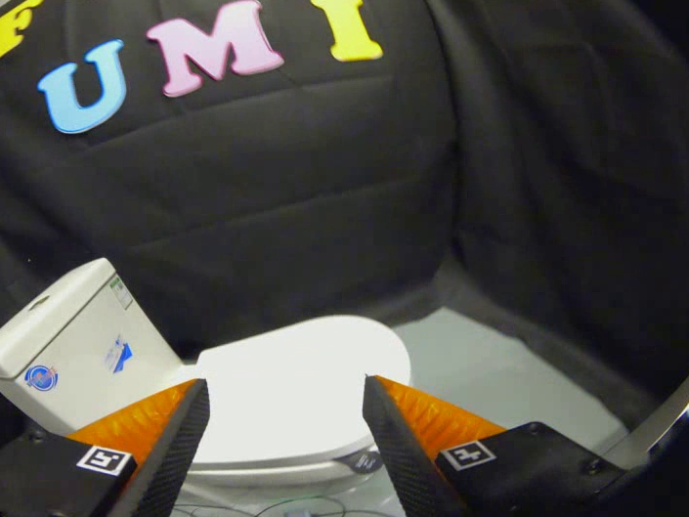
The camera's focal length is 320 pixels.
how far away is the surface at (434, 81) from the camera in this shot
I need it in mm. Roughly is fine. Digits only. 886
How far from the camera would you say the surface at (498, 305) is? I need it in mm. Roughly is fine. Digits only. 1072
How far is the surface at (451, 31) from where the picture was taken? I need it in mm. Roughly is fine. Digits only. 751
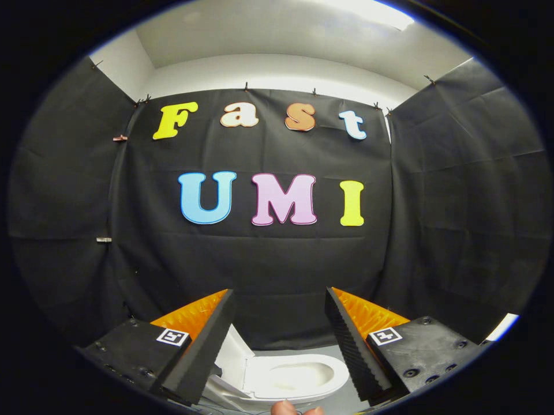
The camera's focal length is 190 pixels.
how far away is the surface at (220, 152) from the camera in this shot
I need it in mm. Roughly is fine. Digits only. 1028
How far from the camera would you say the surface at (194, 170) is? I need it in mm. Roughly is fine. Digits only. 992
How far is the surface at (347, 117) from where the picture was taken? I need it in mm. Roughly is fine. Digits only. 1163
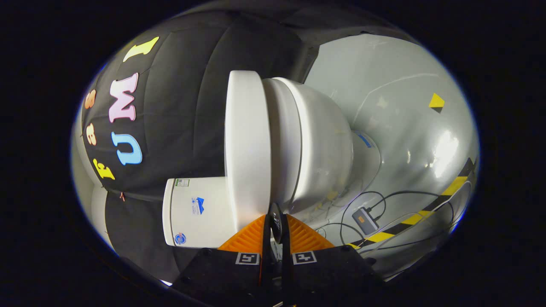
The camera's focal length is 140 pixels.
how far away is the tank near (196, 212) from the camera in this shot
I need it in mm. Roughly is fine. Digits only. 396
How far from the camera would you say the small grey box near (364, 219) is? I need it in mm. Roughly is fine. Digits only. 342
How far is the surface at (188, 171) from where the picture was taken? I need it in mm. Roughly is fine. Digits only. 929
